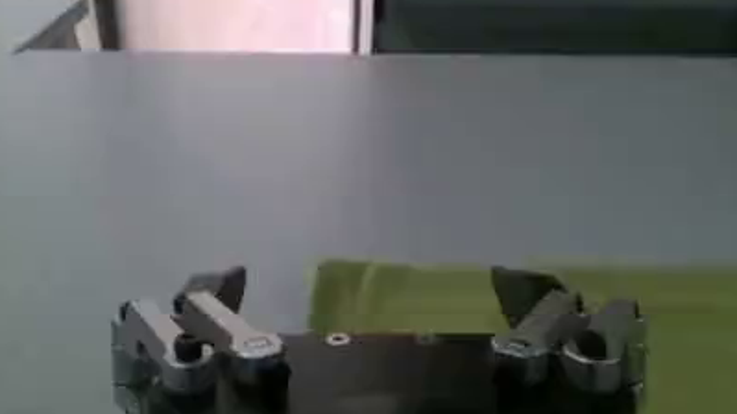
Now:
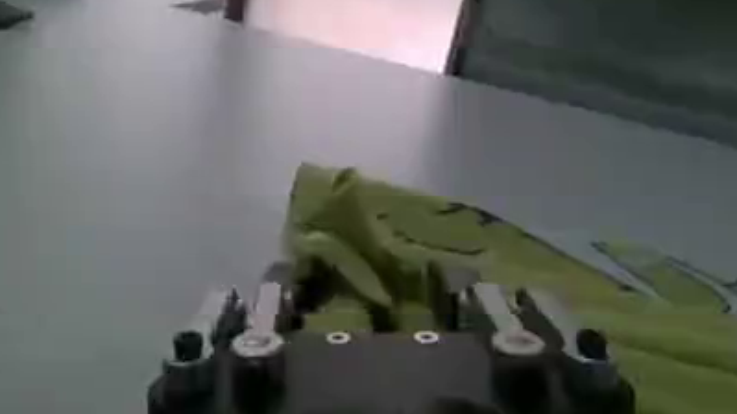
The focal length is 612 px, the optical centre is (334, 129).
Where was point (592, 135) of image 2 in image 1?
[602, 123]
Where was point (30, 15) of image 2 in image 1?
out of view
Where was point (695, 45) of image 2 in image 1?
out of view
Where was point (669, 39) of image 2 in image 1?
out of view
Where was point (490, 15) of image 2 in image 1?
out of view
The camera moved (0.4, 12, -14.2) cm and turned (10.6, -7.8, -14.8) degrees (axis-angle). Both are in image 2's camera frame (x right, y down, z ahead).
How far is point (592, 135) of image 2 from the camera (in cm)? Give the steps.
Match in image 1: (602, 123)
Lens distortion: small
Corrected for the turn = (602, 123) rotated by (-10.6, 7.8, 14.8) degrees = (693, 328)
Disparity in y = 328 − 135 = 193 px
Pixels from centre = 328 − 129 = 199 px
Depth = (focal length × move down − pixels from centre × move ahead) / disparity = (612 × 12 − 199 × (-14.2)) / 193 = (7344 − (-2825.8)) / 193 = 10169.8 / 193 = 52.7 cm
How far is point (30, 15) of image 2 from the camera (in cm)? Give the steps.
Match in image 1: out of view, so can't triangulate
Depth by eye ≈ 50.3 cm
